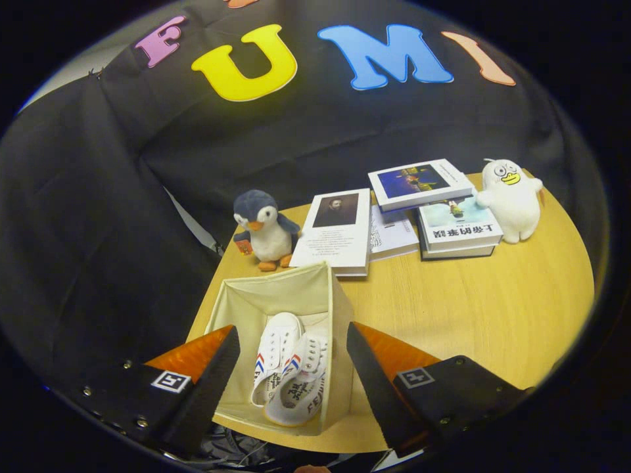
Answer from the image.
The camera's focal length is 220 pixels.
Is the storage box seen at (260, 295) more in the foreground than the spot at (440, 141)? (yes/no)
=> yes
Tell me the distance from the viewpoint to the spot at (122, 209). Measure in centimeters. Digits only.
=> 58.0
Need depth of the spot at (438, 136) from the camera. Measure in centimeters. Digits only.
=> 55.9
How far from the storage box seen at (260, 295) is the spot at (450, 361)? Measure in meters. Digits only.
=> 0.324
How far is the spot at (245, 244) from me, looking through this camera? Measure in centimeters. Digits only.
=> 54.4
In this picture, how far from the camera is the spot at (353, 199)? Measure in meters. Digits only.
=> 0.570
